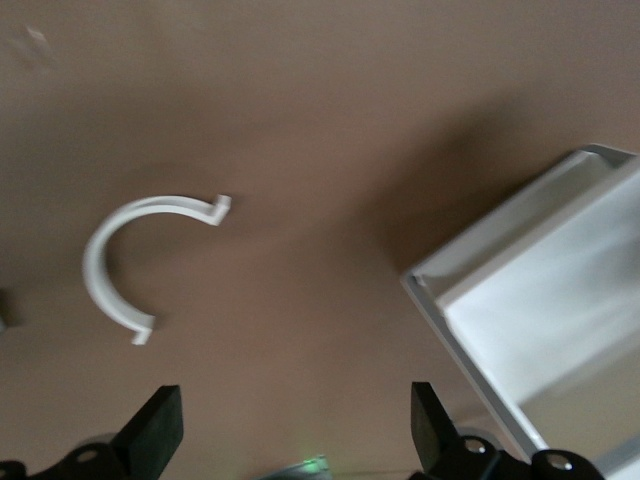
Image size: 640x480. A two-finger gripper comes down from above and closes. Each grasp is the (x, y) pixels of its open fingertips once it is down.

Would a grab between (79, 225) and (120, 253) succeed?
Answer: Yes

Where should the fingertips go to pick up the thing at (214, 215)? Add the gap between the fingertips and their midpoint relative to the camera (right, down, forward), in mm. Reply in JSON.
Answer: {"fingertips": [[85, 227], [119, 242]], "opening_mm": 33, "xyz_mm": [-221, -10, 386]}

